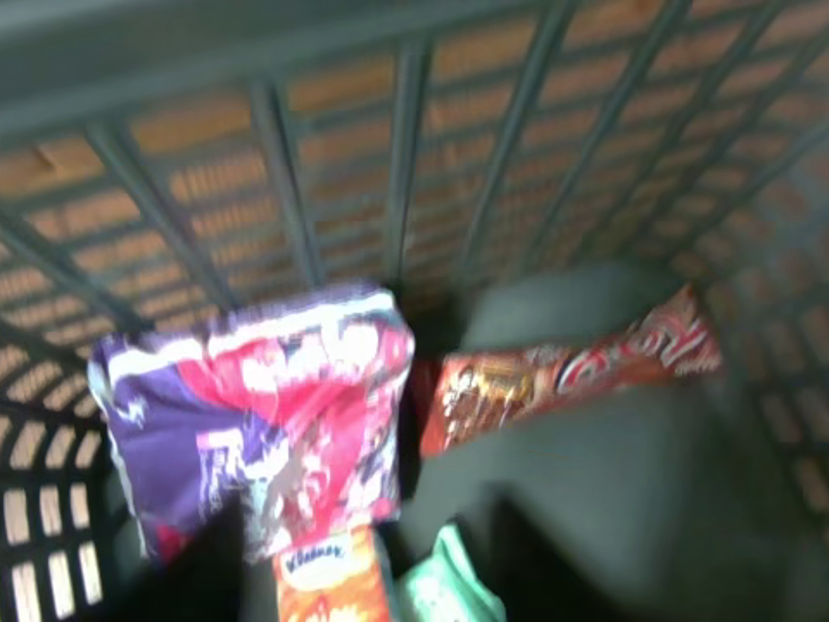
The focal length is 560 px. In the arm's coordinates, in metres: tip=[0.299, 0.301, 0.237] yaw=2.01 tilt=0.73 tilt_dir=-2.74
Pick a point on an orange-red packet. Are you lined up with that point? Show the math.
Orange-red packet: pixel (329, 572)
Spot straight below the gripper: (350, 487)
Error right in the picture ≈ -0.008 m
Error up in the picture ≈ -0.037 m
Picture right, in the arm's axes = (cos(yaw), sin(yaw)) = (cos(2.01), sin(2.01)) = (-0.425, 0.905)
Picture up, in the arm's axes = (-sin(yaw), cos(yaw)) = (-0.905, -0.425)
Move = error right · picture right + error up · picture up = -0.008 · (-0.425, 0.905) + (-0.037) · (-0.905, -0.425) = (0.037, 0.008) m
Target = tip + move = (0.299, 0.301) + (0.037, 0.008) = (0.336, 0.309) m
Length of the move = √(0.037² + 0.008²) = 0.038 m
Lined up (within 0.02 m)? 0.038 ≥ 0.02, so no
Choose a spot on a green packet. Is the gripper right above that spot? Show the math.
Green packet: pixel (442, 593)
Spot straight below the gripper: (350, 487)
Error right in the picture ≈ 0.045 m
Error up in the picture ≈ -0.049 m
Picture right, in the arm's axes = (cos(yaw), sin(yaw)) = (cos(2.01), sin(2.01)) = (-0.425, 0.905)
Picture up, in the arm's axes = (-sin(yaw), cos(yaw)) = (-0.905, -0.425)
Move = error right · picture right + error up · picture up = 0.045 · (-0.425, 0.905) + (-0.049) · (-0.905, -0.425) = (0.025, 0.062) m
Target = tip + move = (0.299, 0.301) + (0.025, 0.062) = (0.324, 0.363) m
Length of the move = √(0.025² + 0.062²) = 0.067 m
Lined up (within 0.02 m)? 0.067 ≥ 0.02, so no
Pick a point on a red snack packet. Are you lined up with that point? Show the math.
Red snack packet: pixel (477, 391)
Spot straight below the gripper: (350, 487)
Error right in the picture ≈ 0.067 m
Error up in the picture ≈ 0.048 m
Picture right, in the arm's axes = (cos(yaw), sin(yaw)) = (cos(2.01), sin(2.01)) = (-0.425, 0.905)
Picture up, in the arm's axes = (-sin(yaw), cos(yaw)) = (-0.905, -0.425)
Move = error right · picture right + error up · picture up = 0.067 · (-0.425, 0.905) + 0.048 · (-0.905, -0.425) = (-0.072, 0.040) m
Target = tip + move = (0.299, 0.301) + (-0.072, 0.040) = (0.227, 0.341) m
Length of the move = √((-0.072)² + 0.040²) = 0.082 m
Lined up (within 0.02 m)? 0.082 ≥ 0.02, so no
